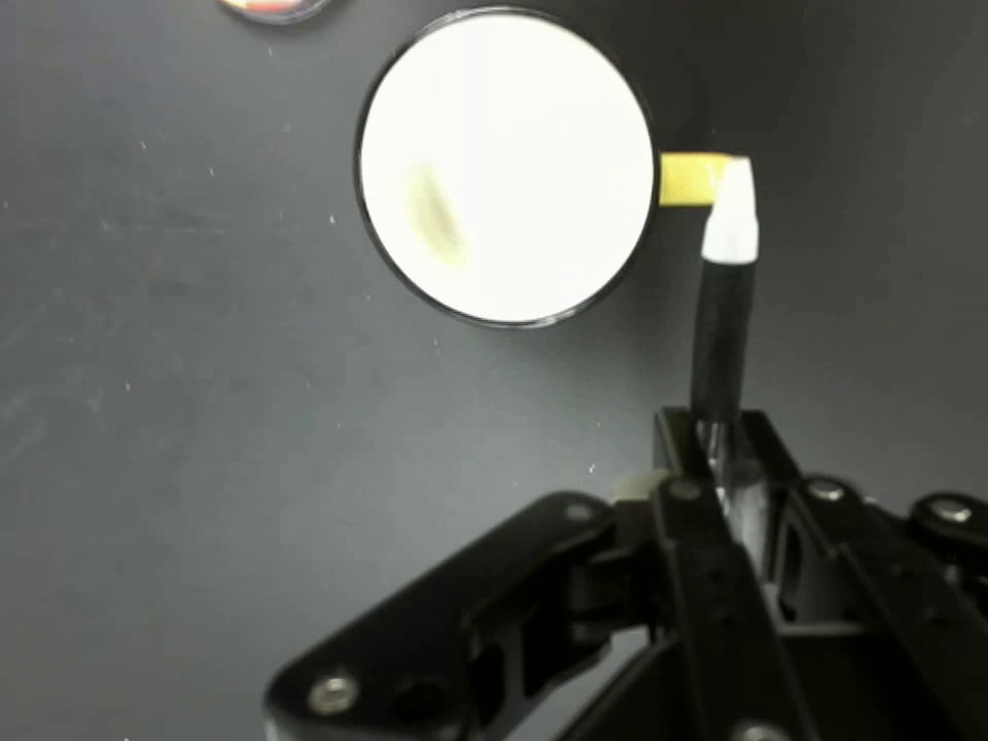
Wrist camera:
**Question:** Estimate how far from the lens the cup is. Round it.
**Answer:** 9 inches.

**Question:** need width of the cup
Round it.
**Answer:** 4 inches.

